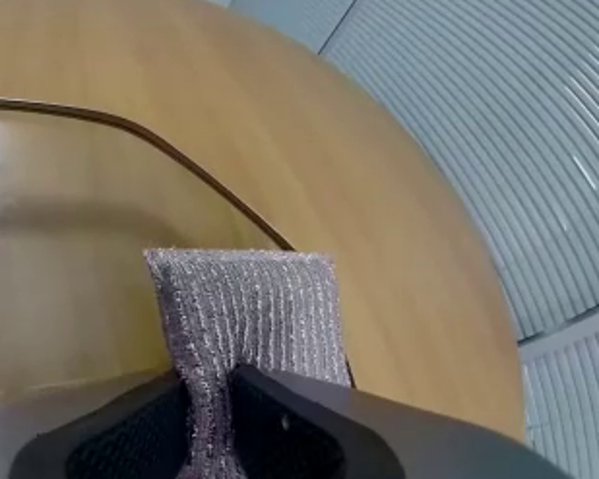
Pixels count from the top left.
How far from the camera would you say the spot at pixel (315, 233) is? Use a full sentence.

The camera sees the spot at pixel (315, 233) at a depth of 27.3 centimeters.

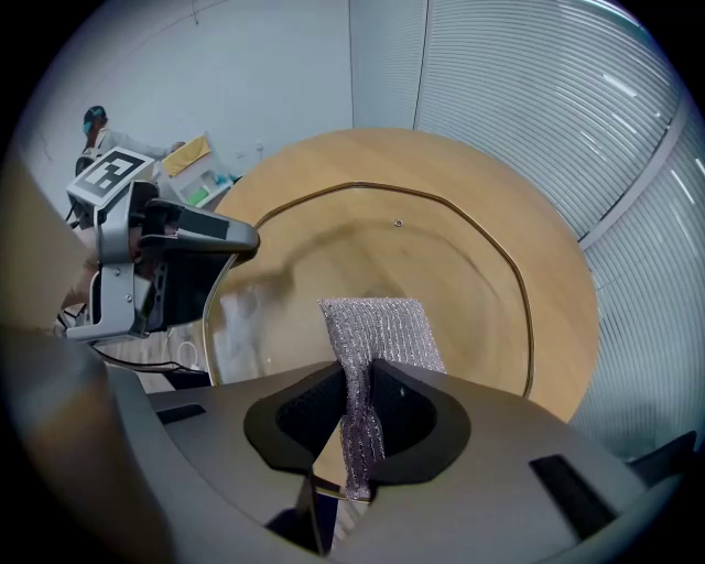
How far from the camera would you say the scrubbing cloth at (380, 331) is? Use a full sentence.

The camera sees the scrubbing cloth at (380, 331) at a depth of 11.1 centimeters.

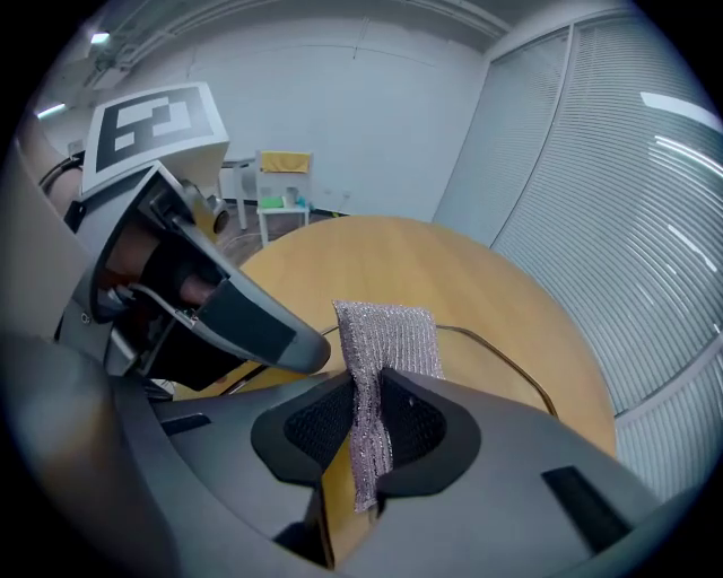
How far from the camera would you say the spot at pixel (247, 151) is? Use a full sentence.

The camera sees the spot at pixel (247, 151) at a depth of 154.9 centimeters.

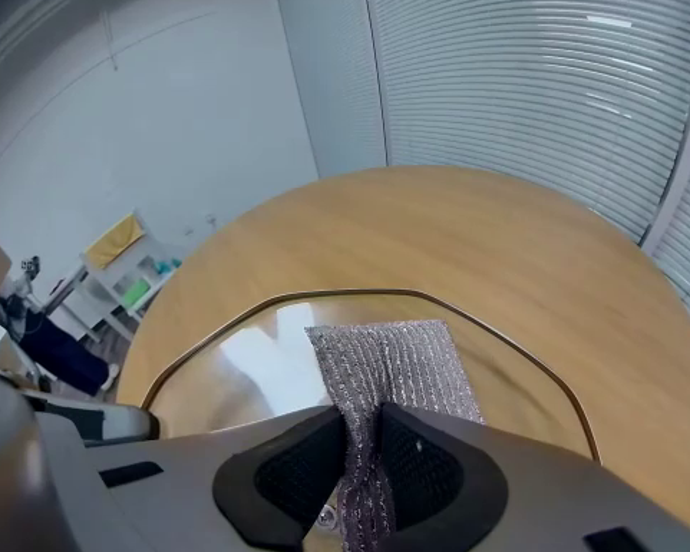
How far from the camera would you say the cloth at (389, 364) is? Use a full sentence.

The camera sees the cloth at (389, 364) at a depth of 10.7 centimeters.

